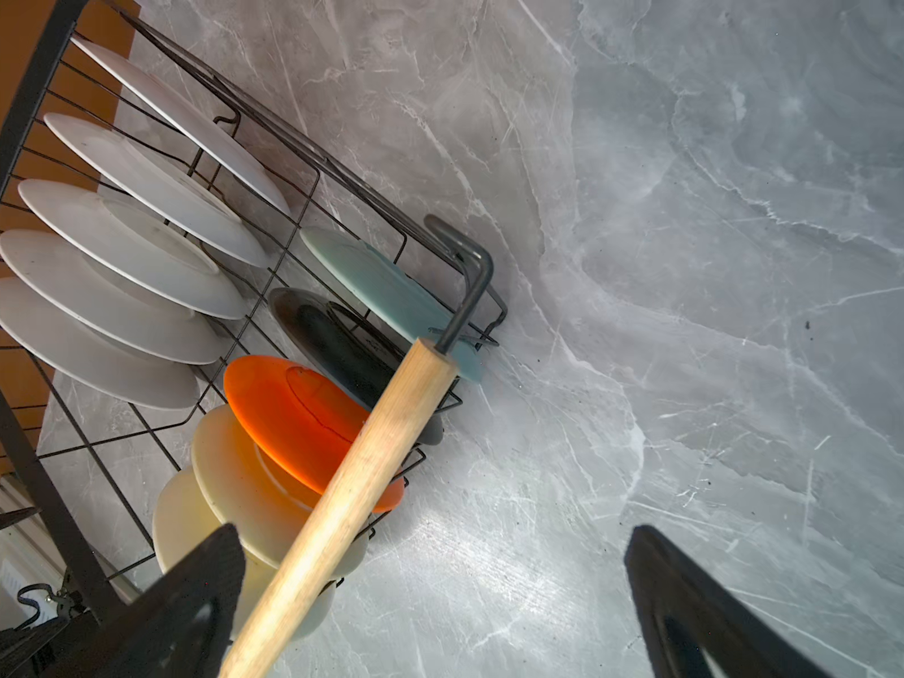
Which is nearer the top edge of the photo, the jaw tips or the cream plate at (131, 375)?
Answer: the cream plate at (131, 375)
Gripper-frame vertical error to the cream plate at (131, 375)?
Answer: 92mm down
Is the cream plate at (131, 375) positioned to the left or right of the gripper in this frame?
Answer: left
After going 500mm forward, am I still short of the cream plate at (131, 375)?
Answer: no
